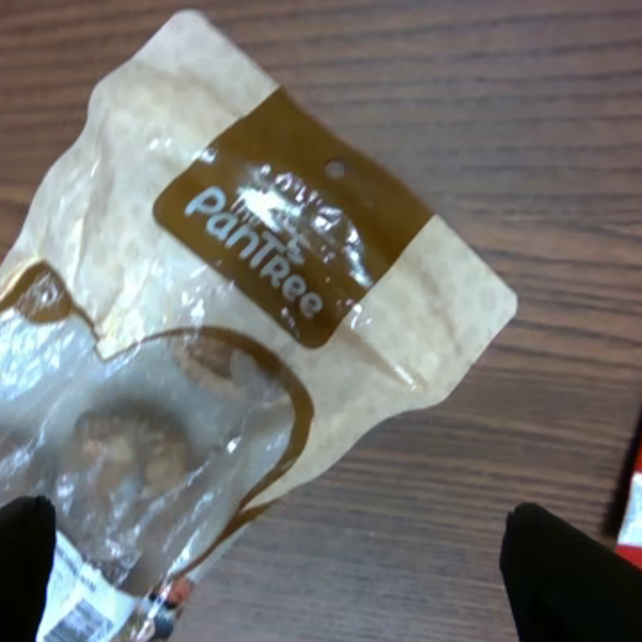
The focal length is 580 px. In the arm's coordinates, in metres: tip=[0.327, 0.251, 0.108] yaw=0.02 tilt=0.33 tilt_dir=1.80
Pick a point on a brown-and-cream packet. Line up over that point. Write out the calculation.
Brown-and-cream packet: at (238, 304)
Where the gripper would land: (303, 399)
Error right in the picture ≈ -0.020 m
Error up in the picture ≈ 0.031 m
Picture right, in the arm's axes = (cos(yaw), sin(yaw)) = (cos(0.02), sin(0.02)) = (1.000, 0.020)
Picture up, in the arm's axes = (-sin(yaw), cos(yaw)) = (-0.020, 1.000)
Move = error right · picture right + error up · picture up = -0.020 · (1.000, 0.020) + 0.031 · (-0.020, 1.000) = (-0.021, 0.031) m
New position = tip + move = (0.327, 0.251) + (-0.021, 0.031) = (0.306, 0.282) m
Distance to move = √((-0.021)² + 0.031²) = 0.037 m
Lined up to begin with (within 0.02 m)? 0.037 ≥ 0.02, so no
